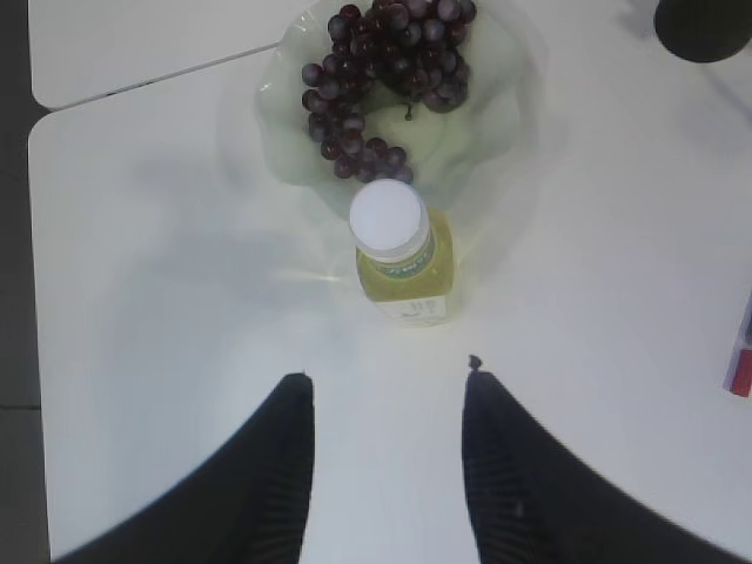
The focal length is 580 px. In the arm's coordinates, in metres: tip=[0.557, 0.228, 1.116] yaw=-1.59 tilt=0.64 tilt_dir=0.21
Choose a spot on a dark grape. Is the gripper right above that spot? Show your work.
Dark grape: pixel (311, 73)
Spot straight below the gripper: (453, 416)
Gap right in the image ~ -0.109 m
Gap up in the image ~ 0.276 m
Image right, in the arm's axes = (cos(yaw), sin(yaw)) = (cos(-1.59), sin(-1.59)) = (-0.019, -1.000)
Image up, in the arm's axes = (-sin(yaw), cos(yaw)) = (1.000, -0.019)
Move = gap right * image right + gap up * image up = -0.109 * (-0.019, -1.000) + 0.276 * (1.000, -0.019) = (0.278, 0.104) m
New position = tip + move = (0.557, 0.228) + (0.278, 0.104) = (0.835, 0.332) m
Length of the move = sqrt(0.278**2 + 0.104**2) = 0.297 m
Lined up (within 0.02 m)? 0.297 >= 0.02, so no
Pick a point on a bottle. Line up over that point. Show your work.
Bottle: pixel (403, 237)
Spot straight below the gripper: (453, 416)
Gap right in the image ~ -0.015 m
Gap up in the image ~ 0.085 m
Image right, in the arm's axes = (cos(yaw), sin(yaw)) = (cos(-1.59), sin(-1.59)) = (-0.019, -1.000)
Image up, in the arm's axes = (-sin(yaw), cos(yaw)) = (1.000, -0.019)
Move = gap right * image right + gap up * image up = -0.015 * (-0.019, -1.000) + 0.085 * (1.000, -0.019) = (0.085, 0.013) m
New position = tip + move = (0.557, 0.228) + (0.085, 0.013) = (0.642, 0.241) m
Length of the move = sqrt(0.085**2 + 0.013**2) = 0.086 m
Already lined up (within 0.02 m)? 0.086 >= 0.02, so no
